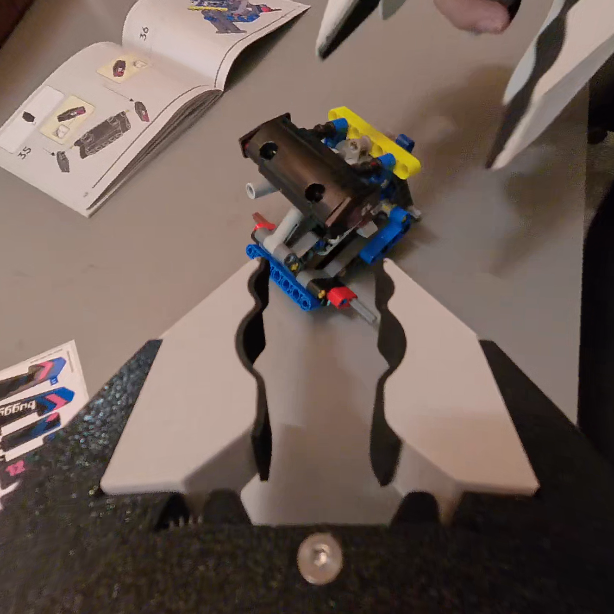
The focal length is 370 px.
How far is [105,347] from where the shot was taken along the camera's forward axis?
201 mm

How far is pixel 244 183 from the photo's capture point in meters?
0.243

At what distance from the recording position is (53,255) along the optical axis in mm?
227

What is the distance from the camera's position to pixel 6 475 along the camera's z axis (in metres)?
0.177

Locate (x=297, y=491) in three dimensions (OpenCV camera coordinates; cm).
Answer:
(-0.3, 8.1, 16.6)

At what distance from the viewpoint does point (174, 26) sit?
0.290 m

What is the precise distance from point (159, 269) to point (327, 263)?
100mm

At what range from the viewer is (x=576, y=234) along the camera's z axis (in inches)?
8.38

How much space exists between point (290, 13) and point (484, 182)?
22.7cm

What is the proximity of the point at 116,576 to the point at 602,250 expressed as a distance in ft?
0.900

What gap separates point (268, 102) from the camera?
0.275 meters

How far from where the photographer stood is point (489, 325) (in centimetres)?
19.3

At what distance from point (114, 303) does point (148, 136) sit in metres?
0.117

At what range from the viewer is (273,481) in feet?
0.554

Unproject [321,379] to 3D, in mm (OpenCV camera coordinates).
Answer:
(8, 36, 187)

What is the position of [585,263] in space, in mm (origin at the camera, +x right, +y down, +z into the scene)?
(172, -27, 222)
